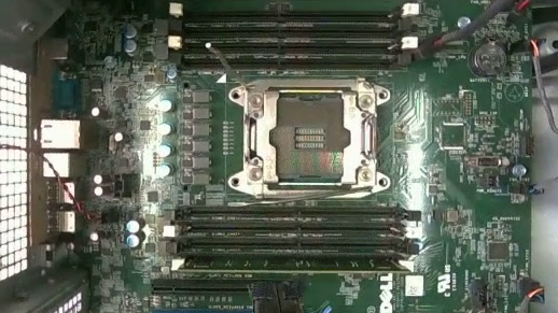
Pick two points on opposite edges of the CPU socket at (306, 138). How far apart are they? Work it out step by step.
Physical size ≈ 8.3 cm
Edge pixels: (243, 138), (375, 138)
Apparent size = 375 - 243 = 132 px
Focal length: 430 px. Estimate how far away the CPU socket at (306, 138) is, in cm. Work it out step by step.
Distance from the camera = focal length · physical size / apparent size = 430 · 8.3 / 132 = 27.0 cm
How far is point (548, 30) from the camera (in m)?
0.277
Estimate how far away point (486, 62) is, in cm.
26.6
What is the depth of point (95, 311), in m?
0.277
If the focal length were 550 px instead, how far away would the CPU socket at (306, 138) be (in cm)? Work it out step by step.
Distance from the camera = focal length · physical size / apparent size = 550 · 8.3 / 132 = 34.6 cm
